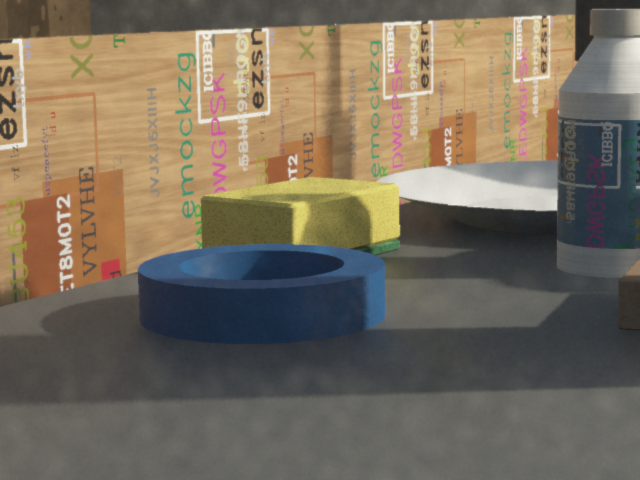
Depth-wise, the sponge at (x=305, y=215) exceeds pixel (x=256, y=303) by fifteen centimetres.
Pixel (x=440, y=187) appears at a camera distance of one hundred two centimetres.
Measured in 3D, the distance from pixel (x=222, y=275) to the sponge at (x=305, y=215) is eight centimetres.
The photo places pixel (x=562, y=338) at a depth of sixty-two centimetres.
